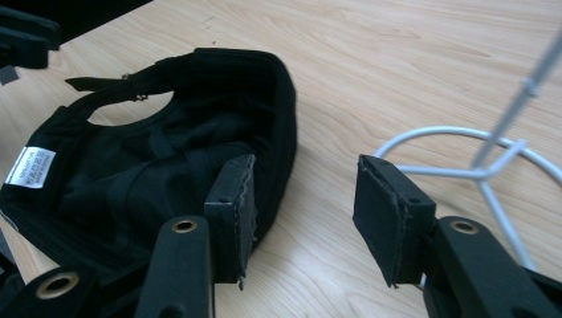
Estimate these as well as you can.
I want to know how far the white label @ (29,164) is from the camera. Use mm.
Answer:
212 millimetres.
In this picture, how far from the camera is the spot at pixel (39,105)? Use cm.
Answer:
32.7 centimetres.
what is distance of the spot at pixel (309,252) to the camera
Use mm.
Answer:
183 millimetres.
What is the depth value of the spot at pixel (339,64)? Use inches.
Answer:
11.9 inches.
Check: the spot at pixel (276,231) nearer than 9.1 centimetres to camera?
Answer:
No.
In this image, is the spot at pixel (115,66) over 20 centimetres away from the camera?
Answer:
Yes.
